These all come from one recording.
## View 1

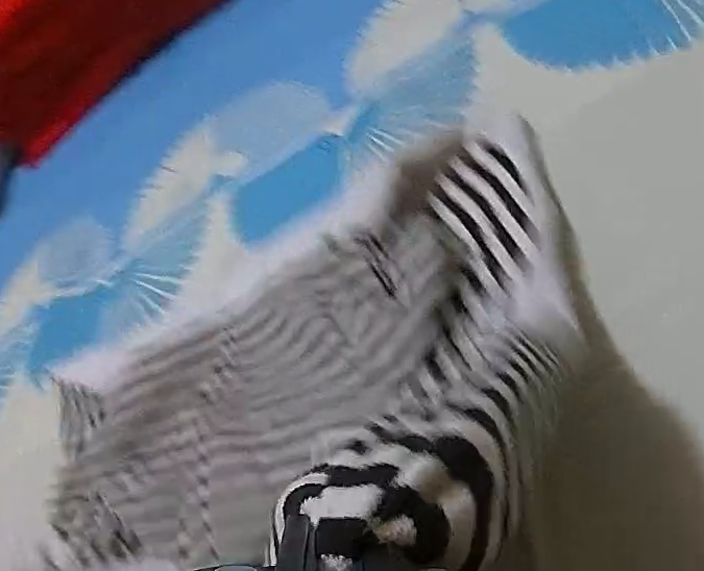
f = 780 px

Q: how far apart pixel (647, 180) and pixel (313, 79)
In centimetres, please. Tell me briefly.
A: It's about 41.1 centimetres.
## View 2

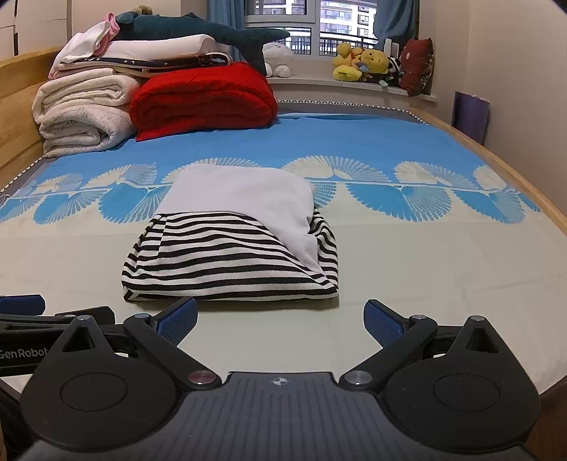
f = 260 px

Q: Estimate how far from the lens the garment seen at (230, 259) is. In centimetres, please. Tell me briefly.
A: About 31.5 centimetres from the camera.
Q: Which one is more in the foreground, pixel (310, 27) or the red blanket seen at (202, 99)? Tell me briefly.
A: Going with the red blanket seen at (202, 99).
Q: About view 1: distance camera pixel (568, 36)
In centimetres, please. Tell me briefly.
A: The camera is 57.8 centimetres from pixel (568, 36).
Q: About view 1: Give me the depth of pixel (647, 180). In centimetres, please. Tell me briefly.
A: Somewhere near 46.2 centimetres.
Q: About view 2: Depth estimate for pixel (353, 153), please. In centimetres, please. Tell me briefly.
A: Looks like 74.8 centimetres.
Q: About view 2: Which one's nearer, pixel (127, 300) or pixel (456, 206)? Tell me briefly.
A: Pixel (127, 300), it seems.
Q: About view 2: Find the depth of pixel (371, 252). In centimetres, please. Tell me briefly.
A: Its depth is about 40.9 centimetres.
